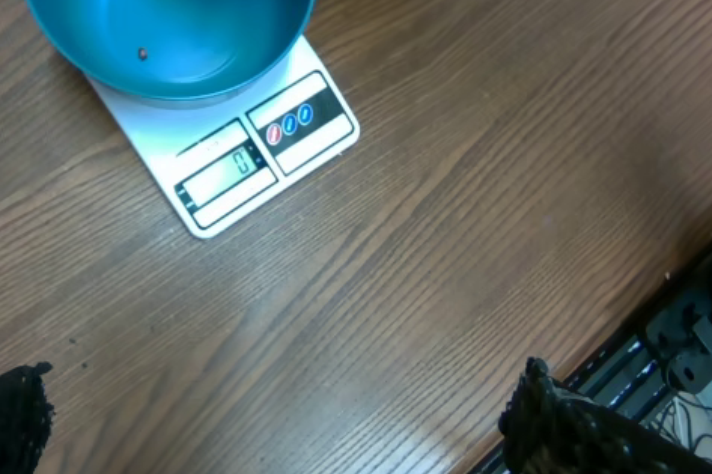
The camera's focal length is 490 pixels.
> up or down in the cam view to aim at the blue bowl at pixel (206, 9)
up
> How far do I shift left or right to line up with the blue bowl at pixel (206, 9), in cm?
left by 5.9 centimeters
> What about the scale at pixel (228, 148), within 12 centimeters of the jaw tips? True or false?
false
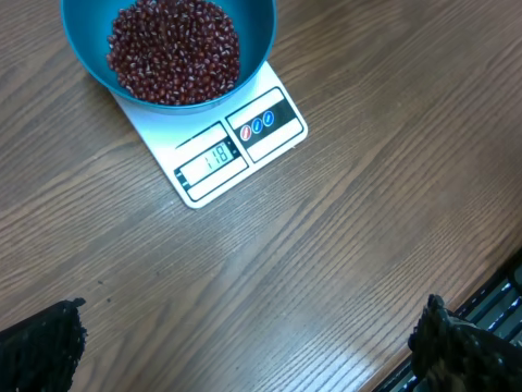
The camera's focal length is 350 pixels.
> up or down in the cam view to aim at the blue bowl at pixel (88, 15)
up
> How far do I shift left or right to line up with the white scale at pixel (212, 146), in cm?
left by 4.3 centimeters
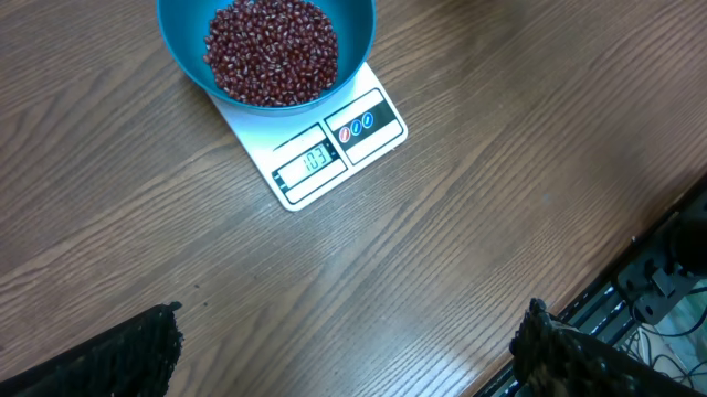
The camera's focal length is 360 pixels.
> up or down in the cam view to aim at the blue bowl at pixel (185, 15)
up
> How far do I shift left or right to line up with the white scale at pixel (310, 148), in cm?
left by 4.3 centimeters
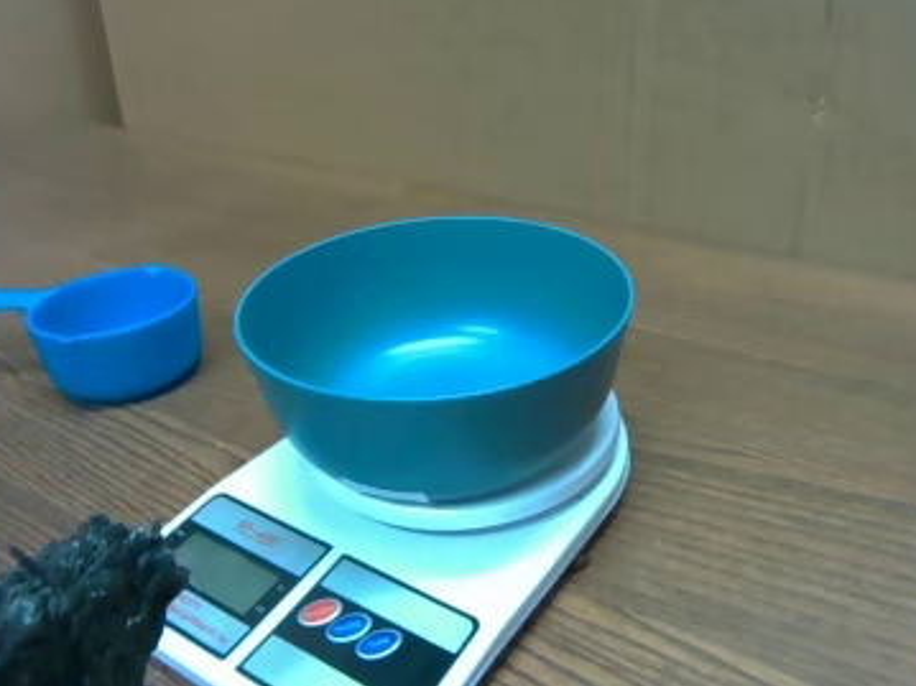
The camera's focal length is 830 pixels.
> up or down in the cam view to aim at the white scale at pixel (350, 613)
down
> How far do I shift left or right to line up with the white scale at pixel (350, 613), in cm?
left by 8.2 centimeters
